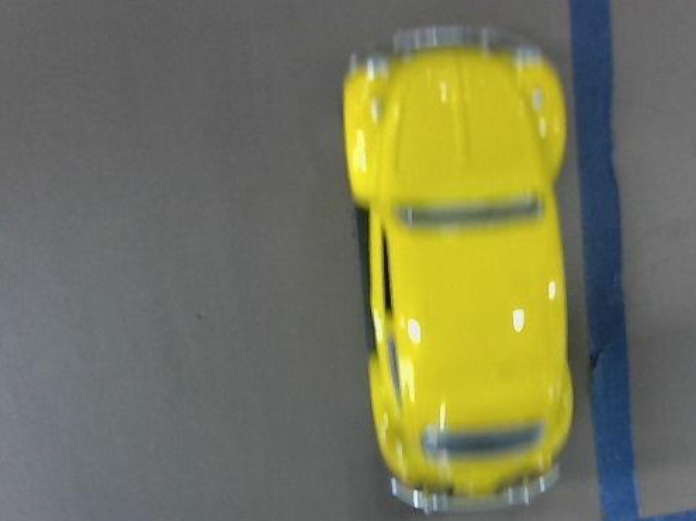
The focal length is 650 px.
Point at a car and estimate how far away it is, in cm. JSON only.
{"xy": [456, 124], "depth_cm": 12.3}
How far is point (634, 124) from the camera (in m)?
0.161
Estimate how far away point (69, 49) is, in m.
0.148
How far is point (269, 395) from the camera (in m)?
0.165
